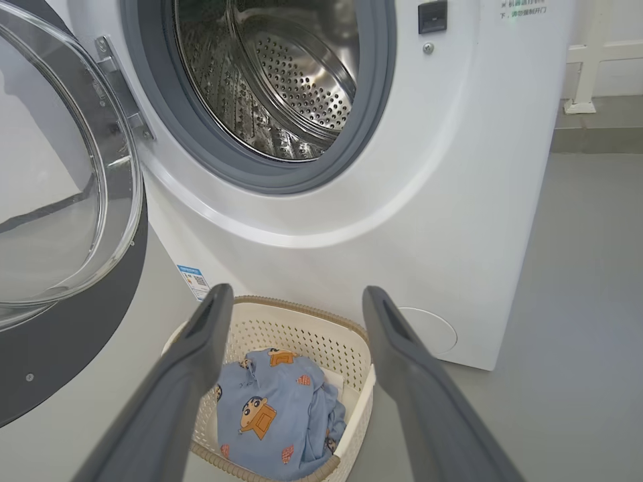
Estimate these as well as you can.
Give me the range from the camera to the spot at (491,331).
419 millimeters
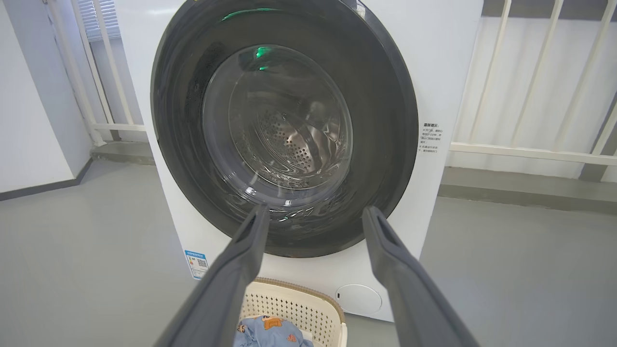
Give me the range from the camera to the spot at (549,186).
1063 millimeters
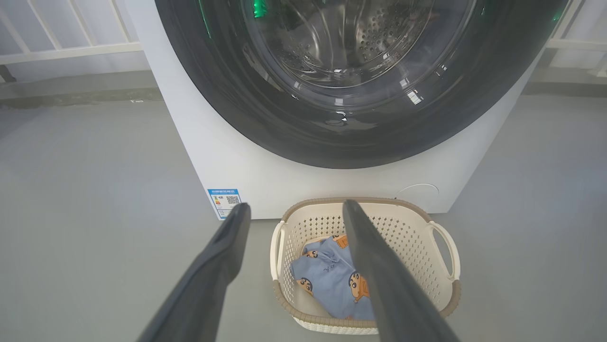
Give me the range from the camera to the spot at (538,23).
254 millimeters
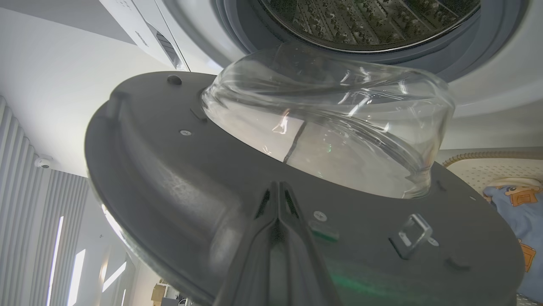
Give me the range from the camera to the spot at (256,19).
318 millimeters
